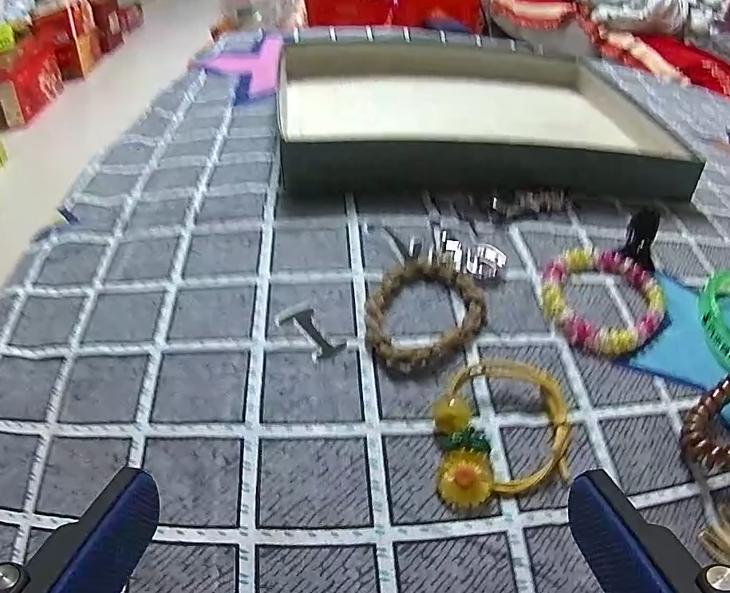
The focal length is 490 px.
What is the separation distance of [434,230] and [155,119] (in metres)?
0.249

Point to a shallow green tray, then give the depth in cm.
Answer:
(483,176), 27.5 cm

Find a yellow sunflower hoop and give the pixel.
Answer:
[505, 432]

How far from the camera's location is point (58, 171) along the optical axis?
1387 millimetres

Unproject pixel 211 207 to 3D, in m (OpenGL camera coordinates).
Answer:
(-0.084, 0.050, -0.260)

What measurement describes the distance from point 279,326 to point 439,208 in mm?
116

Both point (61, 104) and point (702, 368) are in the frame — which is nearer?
point (702, 368)

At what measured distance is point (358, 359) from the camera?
7.49 inches

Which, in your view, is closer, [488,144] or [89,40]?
[488,144]

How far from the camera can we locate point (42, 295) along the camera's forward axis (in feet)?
0.683

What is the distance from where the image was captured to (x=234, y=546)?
135 millimetres

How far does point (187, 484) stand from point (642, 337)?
198 millimetres

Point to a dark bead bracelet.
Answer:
[724, 423]

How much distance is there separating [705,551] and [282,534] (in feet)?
0.504

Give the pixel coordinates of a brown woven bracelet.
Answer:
[425, 314]

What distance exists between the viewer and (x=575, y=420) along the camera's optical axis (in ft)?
0.568

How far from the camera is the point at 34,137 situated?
62.35 inches

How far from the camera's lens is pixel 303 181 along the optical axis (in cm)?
26.3

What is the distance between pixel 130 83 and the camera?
195.0cm

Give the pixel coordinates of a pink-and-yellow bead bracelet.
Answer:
(602, 299)

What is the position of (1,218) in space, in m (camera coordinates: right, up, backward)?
(-1.113, 0.263, -1.204)

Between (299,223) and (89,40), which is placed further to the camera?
(89,40)
